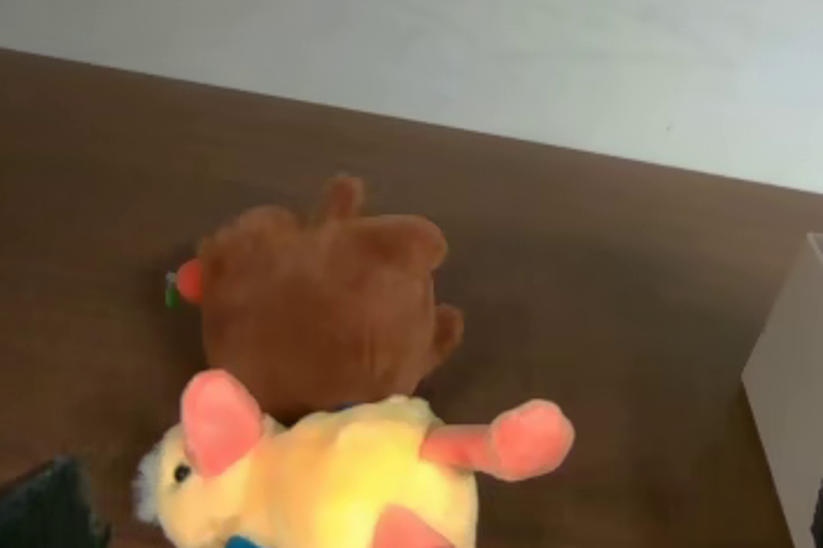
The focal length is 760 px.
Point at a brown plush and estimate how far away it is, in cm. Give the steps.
Pixel: (332, 332)
Edge pixels: (205, 350), (444, 257)
Size in pixels = √((444 − 205)² + (350 − 257)²) = 256 px
Actual size ≈ 10.3 cm
Depth = focal length × actual size ÷ size in pixels = 760 × 10.3 ÷ 256 = 30.6 cm
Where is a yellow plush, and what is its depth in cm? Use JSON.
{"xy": [332, 502], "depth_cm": 21.9}
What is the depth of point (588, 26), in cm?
58.1
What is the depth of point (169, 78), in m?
0.620
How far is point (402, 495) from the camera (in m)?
0.221
